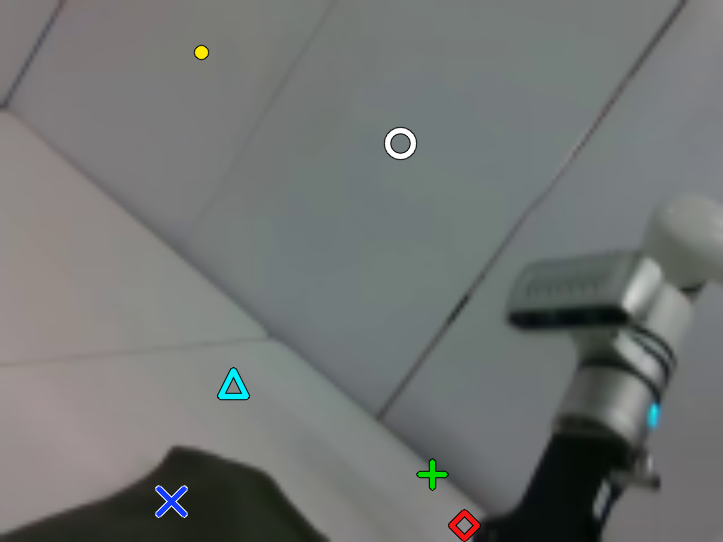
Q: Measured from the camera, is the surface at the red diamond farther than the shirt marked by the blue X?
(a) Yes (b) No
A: a
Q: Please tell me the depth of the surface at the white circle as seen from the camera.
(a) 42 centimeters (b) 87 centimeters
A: b
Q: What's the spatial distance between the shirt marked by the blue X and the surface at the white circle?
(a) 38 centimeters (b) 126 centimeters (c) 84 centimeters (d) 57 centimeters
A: d
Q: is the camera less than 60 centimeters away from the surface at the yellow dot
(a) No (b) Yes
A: a
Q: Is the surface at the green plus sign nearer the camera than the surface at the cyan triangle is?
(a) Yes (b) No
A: b
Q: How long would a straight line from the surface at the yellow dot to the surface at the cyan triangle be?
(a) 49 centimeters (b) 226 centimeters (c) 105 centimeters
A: a
